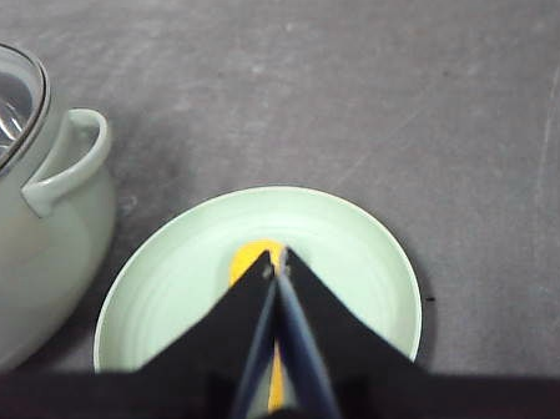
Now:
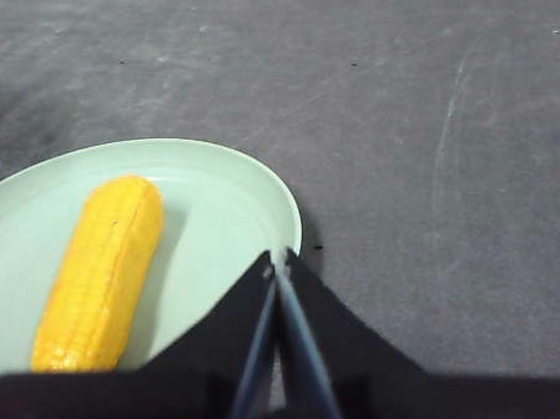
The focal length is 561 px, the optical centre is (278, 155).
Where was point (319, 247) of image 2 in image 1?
[432, 299]
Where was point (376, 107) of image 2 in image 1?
[472, 131]
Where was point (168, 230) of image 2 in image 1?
hidden
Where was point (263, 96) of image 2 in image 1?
[360, 117]
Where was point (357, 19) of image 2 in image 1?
[444, 10]
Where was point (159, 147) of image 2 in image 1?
[277, 194]
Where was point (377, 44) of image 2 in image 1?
[467, 45]
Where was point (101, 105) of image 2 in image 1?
[211, 129]
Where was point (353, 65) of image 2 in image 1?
[445, 74]
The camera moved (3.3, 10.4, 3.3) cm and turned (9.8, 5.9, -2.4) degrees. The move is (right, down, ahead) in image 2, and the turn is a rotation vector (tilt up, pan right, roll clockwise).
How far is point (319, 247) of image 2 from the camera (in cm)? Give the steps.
In image 1: (432, 299)
Lens distortion: small
Without the rotation = (432, 299) rotated by (-9.8, -5.9, 2.4) degrees = (370, 408)
Disparity in y = 408 − 247 = 161 px
Pixels from centre = 408 − 155 = 253 px
Depth = (focal length × move down − pixels from centre × move ahead) ÷ disparity = (561 × 10.4 − 253 × 3.3) ÷ 161 = (5834.4 − 834.9) ÷ 161 = 4999.5 ÷ 161 = 31.1 cm
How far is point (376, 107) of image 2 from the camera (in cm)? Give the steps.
In image 1: (472, 131)
Lens distortion: small
Without the rotation = (472, 131) rotated by (-9.8, -5.9, 2.4) degrees = (409, 234)
Disparity in y = 234 − 107 = 127 px
Pixels from centre = 234 − 155 = 79 px
Depth = (focal length × move down − pixels from centre × move ahead) ÷ disparity = (561 × 10.4 − 79 × 3.3) ÷ 127 = (5834.4 − 260.7) ÷ 127 = 5573.7 ÷ 127 = 43.9 cm
